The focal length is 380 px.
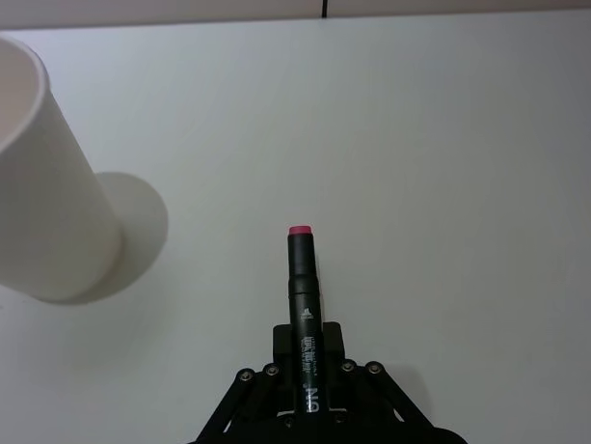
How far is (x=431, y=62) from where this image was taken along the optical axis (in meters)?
0.34

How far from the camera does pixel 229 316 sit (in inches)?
9.35

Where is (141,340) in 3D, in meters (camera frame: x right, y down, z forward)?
(-0.093, 0.071, 0.228)

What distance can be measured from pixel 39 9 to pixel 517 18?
461 millimetres

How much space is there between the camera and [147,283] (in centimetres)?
24.3

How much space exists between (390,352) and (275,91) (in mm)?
222

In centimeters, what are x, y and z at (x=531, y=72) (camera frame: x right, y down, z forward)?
(21.8, -13.8, 34.7)

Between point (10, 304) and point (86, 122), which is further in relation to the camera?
point (86, 122)

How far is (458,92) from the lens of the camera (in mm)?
331

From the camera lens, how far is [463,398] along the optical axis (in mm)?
223

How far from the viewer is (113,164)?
27.9 cm

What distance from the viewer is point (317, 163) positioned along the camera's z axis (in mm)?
291

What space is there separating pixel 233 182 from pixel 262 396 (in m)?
0.17

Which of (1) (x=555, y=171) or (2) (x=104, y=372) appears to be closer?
(2) (x=104, y=372)

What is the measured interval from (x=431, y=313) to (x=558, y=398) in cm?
8.7

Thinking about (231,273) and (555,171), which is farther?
(555,171)

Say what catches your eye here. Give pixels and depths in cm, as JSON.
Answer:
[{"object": "pink-tipped pen", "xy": [302, 299], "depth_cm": 17.0}]

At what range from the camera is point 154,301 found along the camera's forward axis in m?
0.24
